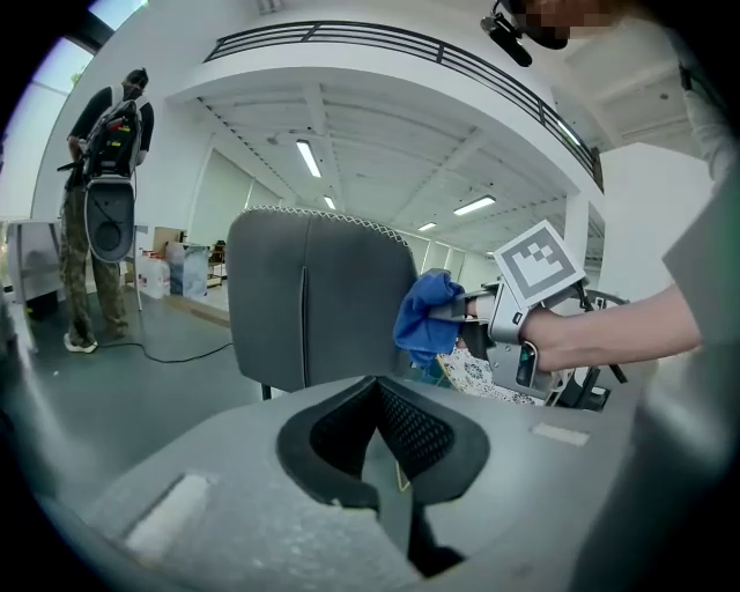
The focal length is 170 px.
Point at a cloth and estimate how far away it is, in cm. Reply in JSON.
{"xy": [427, 322], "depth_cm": 25.5}
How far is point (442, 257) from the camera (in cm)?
529.5
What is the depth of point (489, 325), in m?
0.15
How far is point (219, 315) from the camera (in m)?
1.58
